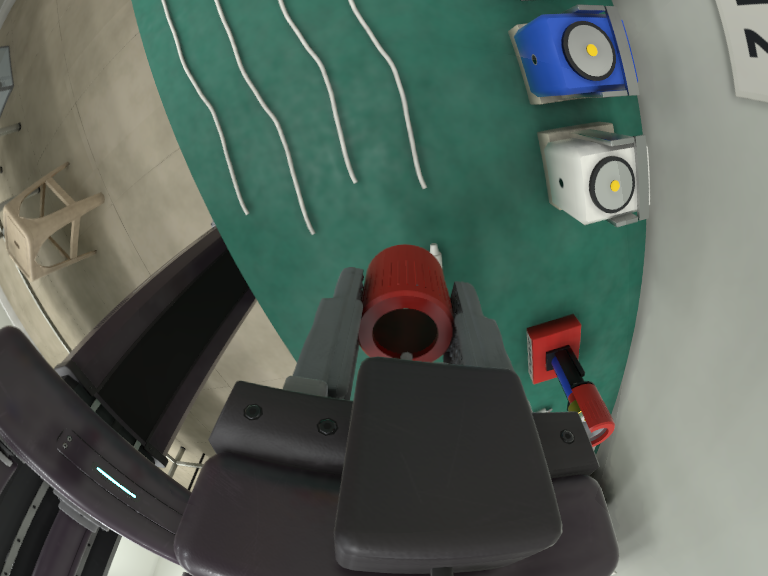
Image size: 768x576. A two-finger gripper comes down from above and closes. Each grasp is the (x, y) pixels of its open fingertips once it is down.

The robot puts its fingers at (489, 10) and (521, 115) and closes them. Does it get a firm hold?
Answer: No

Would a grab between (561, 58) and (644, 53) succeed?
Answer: No

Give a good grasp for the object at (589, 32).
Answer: [[561, 0], [587, 112]]

